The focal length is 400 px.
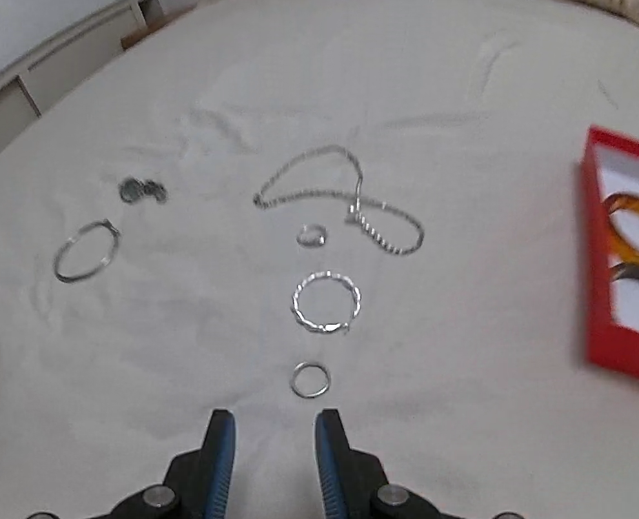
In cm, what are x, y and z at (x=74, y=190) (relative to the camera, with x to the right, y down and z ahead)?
(-26.8, -8.6, 37.8)

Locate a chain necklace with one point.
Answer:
(345, 193)

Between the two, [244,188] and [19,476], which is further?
[244,188]

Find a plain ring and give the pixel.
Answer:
[310, 380]

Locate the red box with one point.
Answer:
[623, 264]

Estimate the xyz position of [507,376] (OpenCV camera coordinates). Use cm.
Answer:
(9.5, 5.4, 17.6)

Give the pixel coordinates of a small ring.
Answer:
[312,235]

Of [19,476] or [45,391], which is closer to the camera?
[19,476]

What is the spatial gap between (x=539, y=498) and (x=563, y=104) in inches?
15.61

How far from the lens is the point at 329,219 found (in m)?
0.268

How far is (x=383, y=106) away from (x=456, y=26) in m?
0.362

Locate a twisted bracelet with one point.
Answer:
[326, 301]

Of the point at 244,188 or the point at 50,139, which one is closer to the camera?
the point at 244,188

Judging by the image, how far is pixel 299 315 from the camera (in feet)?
0.716

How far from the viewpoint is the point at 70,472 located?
0.167m

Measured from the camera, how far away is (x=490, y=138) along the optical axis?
314 mm

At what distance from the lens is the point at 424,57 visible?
0.460 meters

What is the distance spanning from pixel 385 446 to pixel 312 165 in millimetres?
223

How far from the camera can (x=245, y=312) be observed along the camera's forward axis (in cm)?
22.6

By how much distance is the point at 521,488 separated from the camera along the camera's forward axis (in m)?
0.138

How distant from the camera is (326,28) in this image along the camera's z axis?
2.002ft

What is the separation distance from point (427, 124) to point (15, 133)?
1513 millimetres
